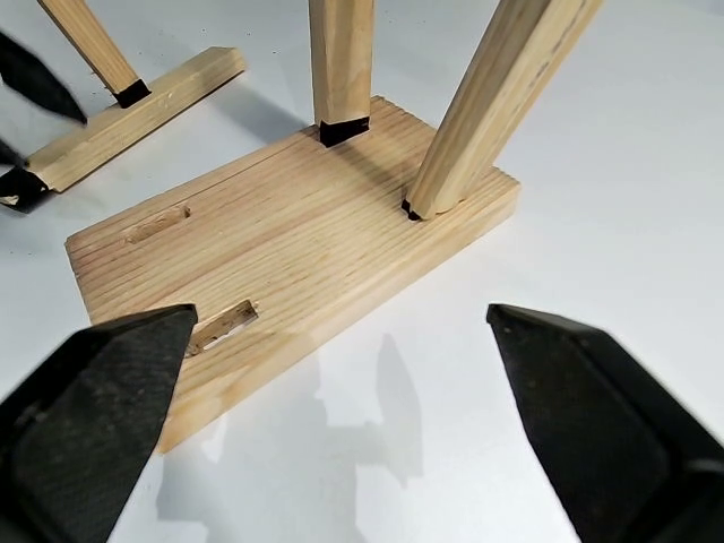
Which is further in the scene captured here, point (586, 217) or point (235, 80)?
point (235, 80)

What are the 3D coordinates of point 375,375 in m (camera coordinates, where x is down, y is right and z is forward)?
(0.041, 0.009, 0.168)

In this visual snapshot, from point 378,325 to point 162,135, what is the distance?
24.8cm

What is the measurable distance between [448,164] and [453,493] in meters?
0.142

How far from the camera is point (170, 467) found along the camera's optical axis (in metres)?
0.150

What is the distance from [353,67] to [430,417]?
0.195m

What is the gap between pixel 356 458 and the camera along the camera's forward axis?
149mm

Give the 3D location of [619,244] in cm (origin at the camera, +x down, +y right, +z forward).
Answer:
(-2.7, 15.3, 20.0)

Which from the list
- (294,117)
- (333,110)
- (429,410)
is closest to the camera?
(429,410)

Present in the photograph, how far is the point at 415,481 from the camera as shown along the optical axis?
0.469 feet

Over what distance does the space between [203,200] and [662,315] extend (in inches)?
10.10

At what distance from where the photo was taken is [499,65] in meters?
0.123

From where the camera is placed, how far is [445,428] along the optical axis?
0.153 metres

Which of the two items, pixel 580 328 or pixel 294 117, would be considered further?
pixel 294 117

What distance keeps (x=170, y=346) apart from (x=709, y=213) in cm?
29.7

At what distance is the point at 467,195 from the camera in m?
0.189

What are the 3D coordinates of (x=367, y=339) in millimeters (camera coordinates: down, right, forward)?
(25, 5, 178)

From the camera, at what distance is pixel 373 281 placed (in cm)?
17.0

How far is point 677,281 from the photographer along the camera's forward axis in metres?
0.185

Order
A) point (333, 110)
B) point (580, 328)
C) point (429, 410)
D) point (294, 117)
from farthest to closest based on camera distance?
point (294, 117) → point (333, 110) → point (429, 410) → point (580, 328)

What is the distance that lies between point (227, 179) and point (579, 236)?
8.47 inches

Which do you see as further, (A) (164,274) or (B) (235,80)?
(B) (235,80)

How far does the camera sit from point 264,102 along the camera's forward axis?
11.87 inches
